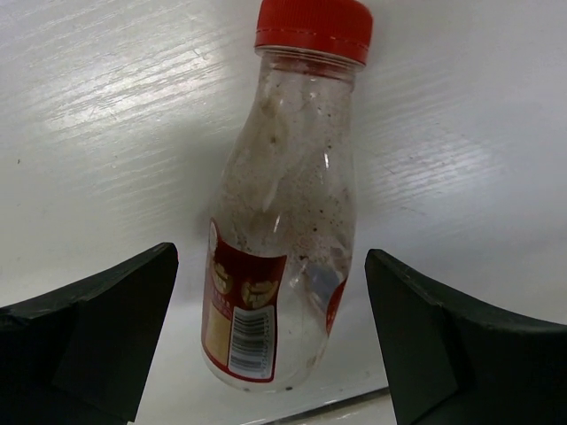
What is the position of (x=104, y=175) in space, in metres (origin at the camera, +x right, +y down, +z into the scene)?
(-0.081, -0.018, 0.156)

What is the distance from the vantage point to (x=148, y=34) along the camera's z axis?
0.447ft

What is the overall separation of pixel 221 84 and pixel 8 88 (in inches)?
3.40

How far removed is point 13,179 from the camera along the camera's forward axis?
154mm

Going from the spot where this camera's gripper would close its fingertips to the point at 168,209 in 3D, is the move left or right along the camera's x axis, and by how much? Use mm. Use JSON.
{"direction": "left", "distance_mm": 48}

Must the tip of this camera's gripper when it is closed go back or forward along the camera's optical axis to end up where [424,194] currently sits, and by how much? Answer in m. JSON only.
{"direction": "forward", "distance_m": 0.021}

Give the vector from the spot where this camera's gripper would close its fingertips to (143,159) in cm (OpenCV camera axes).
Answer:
(-5.6, -4.2, 0.6)

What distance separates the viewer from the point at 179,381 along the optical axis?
8.09 inches

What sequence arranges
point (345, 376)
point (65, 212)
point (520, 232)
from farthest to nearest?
1. point (345, 376)
2. point (520, 232)
3. point (65, 212)

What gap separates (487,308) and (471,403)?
0.96 inches

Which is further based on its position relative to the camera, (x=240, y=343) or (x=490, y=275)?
(x=490, y=275)

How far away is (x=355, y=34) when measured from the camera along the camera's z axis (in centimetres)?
11.1

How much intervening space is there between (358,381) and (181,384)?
0.108 meters

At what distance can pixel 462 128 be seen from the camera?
16.0cm

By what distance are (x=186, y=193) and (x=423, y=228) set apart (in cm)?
11.9

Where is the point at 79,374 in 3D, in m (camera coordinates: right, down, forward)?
(-0.048, 0.038, 0.081)

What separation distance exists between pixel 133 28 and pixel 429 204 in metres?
0.153

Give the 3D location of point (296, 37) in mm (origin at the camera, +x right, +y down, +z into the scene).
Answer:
(4, -56, 108)

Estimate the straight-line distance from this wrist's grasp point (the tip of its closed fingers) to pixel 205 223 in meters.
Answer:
0.039

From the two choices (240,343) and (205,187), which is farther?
(205,187)

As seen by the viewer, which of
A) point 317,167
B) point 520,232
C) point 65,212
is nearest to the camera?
point 317,167

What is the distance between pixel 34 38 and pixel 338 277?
6.03 inches

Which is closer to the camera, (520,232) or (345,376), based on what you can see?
(520,232)

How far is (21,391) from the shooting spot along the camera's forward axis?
65 millimetres

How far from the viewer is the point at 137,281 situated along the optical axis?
11.2cm

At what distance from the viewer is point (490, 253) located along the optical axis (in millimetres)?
187

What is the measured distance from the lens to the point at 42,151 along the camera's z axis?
5.92 inches
